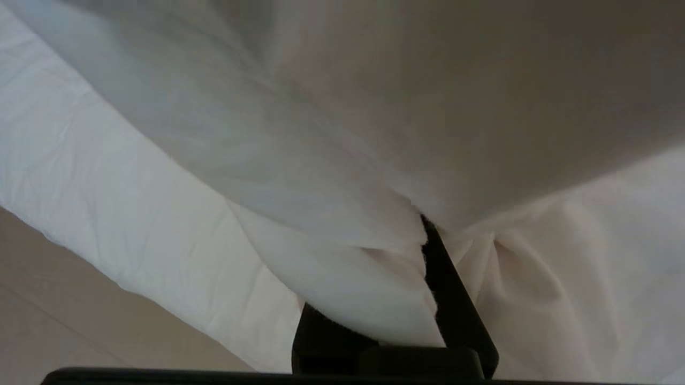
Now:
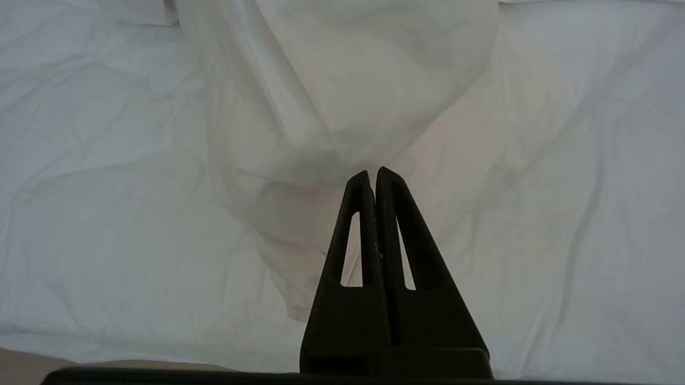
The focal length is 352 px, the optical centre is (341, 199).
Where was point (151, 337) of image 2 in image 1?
[167, 285]
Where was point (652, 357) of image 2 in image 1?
out of view
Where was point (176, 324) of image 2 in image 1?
[197, 281]
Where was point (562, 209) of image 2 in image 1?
out of view
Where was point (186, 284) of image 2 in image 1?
[222, 237]
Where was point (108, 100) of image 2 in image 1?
out of view
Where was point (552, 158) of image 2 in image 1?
out of view
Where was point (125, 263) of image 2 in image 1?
[166, 189]
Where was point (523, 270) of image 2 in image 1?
out of view
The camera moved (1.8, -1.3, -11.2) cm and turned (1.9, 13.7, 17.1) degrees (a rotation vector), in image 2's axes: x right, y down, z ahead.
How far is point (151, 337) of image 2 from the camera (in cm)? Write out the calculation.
Match in image 1: (167, 285)
Lens distortion: small
Corrected for the turn = (167, 285) rotated by (-1.9, -13.7, -17.1) degrees = (88, 382)
Parallax in x = 88 − 151 = -63 px
Pixels from centre = 88 − 341 = -253 px
Depth = (focal length × move right − pixels from centre × move ahead) ÷ parallax = (352 × 1.8 − (-253) × (-11.2)) ÷ (-63) = (633.6 − 2833.6) ÷ (-63) = -2200 ÷ (-63) = 34.9 cm
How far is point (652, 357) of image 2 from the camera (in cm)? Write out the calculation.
Match in image 1: out of view, so can't triangulate
Depth by eye ≈ 33.2 cm
